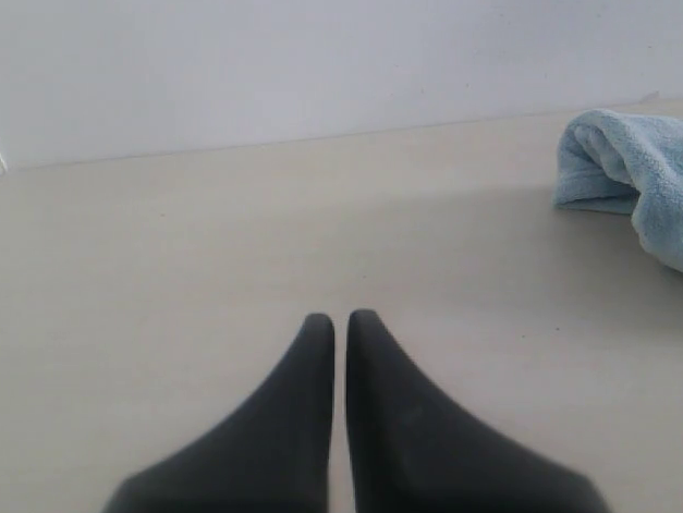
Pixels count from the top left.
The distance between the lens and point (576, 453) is 29.1 cm.
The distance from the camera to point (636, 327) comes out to 35.8 cm.
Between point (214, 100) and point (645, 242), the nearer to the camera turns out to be point (645, 242).
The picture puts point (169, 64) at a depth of 61.9 cm.
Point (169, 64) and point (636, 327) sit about 54.4 cm from each other.
